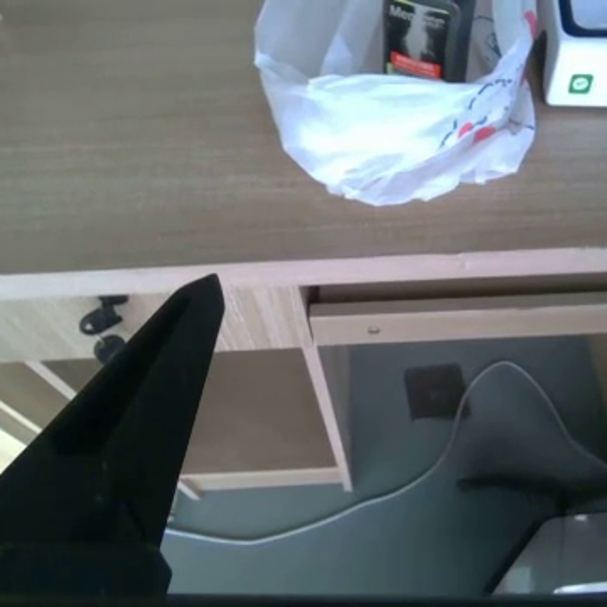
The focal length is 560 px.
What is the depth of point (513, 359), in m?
1.14
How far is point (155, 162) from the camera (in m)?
0.44
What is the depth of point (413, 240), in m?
0.40
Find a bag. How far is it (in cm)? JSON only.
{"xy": [398, 137], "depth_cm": 37.0}
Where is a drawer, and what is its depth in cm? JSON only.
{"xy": [518, 312], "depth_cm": 49.2}
